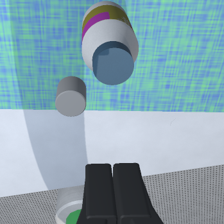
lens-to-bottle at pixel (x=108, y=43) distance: 20.8cm.
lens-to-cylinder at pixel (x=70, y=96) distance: 29.5cm.
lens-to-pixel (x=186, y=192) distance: 169.5cm.
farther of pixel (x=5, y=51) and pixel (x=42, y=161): Pixel (x=42, y=161).
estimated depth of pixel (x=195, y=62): 32.3cm.
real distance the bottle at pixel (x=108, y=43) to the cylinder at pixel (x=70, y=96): 10.1cm.
